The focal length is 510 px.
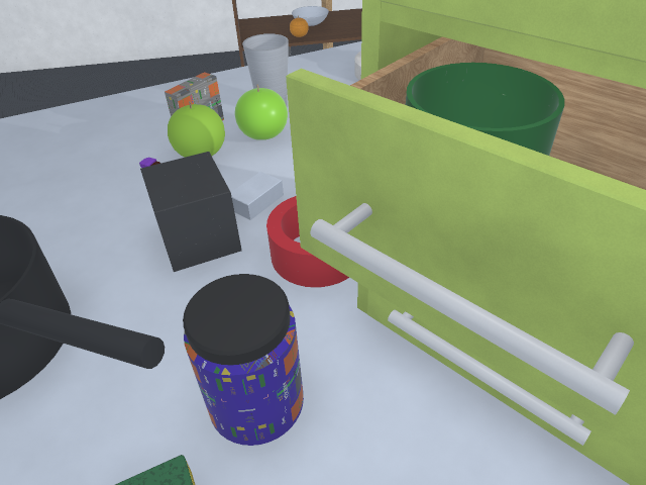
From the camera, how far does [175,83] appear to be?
3.126ft

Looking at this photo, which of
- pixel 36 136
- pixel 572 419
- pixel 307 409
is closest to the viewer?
pixel 572 419

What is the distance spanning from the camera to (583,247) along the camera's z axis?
203mm

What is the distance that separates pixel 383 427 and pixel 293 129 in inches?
10.48

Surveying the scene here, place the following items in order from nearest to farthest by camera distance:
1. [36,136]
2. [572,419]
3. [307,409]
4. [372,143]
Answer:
1. [372,143]
2. [572,419]
3. [307,409]
4. [36,136]

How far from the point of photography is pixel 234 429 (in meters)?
0.397

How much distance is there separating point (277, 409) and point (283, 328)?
0.079m

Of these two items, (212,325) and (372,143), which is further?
(212,325)

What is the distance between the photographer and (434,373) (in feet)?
1.518

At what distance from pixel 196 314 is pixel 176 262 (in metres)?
0.220

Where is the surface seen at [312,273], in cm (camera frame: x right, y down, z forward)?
(-1.1, 3.2, 53.4)

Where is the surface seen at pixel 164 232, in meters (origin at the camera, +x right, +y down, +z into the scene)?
(-0.168, -0.010, 0.535)

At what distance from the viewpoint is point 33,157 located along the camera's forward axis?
2.530ft

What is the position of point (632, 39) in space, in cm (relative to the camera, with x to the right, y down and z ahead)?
(13.7, -9.0, 22.4)

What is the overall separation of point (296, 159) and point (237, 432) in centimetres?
22.7

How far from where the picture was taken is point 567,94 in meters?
0.386

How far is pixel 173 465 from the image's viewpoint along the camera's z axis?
0.379 metres

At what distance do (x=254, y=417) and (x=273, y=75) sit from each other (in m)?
0.575

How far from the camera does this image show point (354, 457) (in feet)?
1.336

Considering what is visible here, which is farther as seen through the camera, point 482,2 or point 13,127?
point 13,127

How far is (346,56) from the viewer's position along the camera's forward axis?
102.2 centimetres

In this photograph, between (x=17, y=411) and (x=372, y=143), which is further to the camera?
(x=17, y=411)

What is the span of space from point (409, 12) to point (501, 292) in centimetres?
17.8
